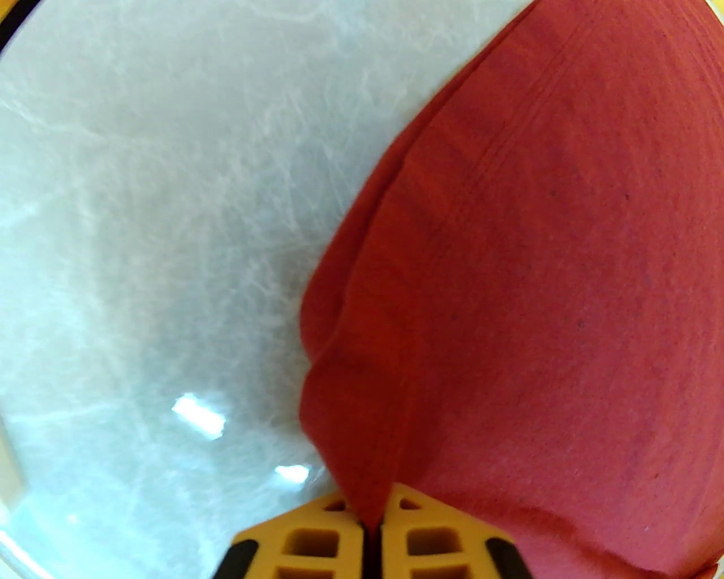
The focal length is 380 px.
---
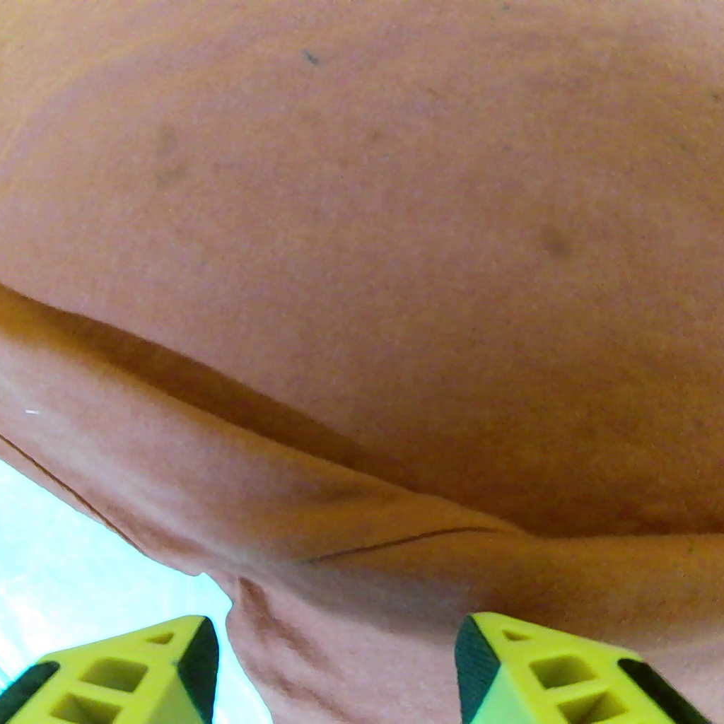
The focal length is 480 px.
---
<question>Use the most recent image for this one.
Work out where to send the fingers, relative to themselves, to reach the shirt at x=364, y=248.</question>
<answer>right: 0.8 cm, up: 6.3 cm and forward: 5.9 cm</answer>
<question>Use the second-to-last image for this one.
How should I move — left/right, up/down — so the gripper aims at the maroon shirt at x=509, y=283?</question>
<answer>right: 5.0 cm and up: 3.9 cm</answer>
